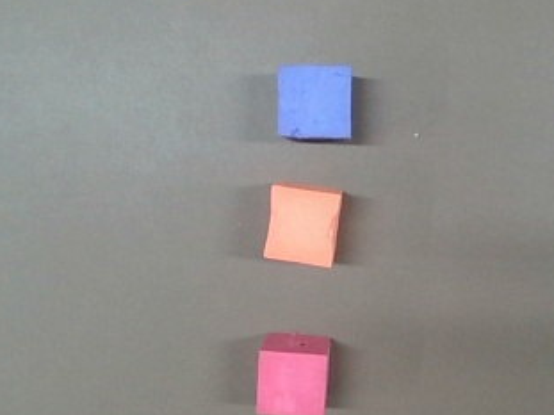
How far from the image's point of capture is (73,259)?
67.5 centimetres

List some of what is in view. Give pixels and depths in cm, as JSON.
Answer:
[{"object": "purple-blue cube", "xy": [316, 102], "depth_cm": 58.1}, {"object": "orange block", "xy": [305, 227], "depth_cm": 59.8}, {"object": "pinkish-red cube", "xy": [293, 380], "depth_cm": 60.1}]

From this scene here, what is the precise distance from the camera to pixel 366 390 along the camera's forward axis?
2.137 feet

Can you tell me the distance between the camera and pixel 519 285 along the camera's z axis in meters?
0.627

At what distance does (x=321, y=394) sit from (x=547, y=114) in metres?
0.326

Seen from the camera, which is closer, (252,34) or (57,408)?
(252,34)

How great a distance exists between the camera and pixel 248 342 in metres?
0.662

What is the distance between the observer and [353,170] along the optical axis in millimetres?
638

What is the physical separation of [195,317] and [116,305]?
0.247 feet

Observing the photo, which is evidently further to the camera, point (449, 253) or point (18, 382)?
point (18, 382)

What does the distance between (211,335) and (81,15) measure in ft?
1.040

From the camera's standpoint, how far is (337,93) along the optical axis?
57.8 centimetres

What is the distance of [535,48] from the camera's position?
0.611m

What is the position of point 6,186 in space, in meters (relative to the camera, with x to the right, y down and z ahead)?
(-0.250, -0.019, 0.677)

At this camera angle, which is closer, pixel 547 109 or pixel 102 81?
pixel 547 109

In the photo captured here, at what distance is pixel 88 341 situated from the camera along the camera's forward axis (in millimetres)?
679

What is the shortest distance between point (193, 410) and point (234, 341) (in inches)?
3.17

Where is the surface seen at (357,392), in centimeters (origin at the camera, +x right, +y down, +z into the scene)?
(7.7, 17.8, 65.3)
